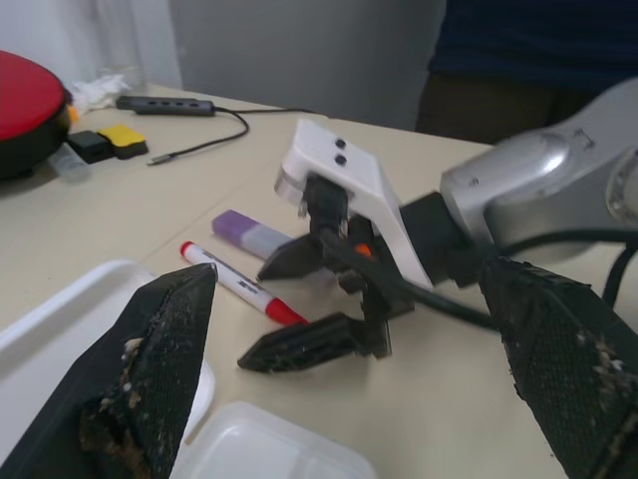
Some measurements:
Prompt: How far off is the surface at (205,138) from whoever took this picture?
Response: About 51.0cm.

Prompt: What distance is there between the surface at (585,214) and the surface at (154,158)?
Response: About 43.6cm.

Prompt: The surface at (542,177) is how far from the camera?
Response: About 16.5cm.

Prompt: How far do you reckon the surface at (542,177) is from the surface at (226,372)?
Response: About 19.0cm.

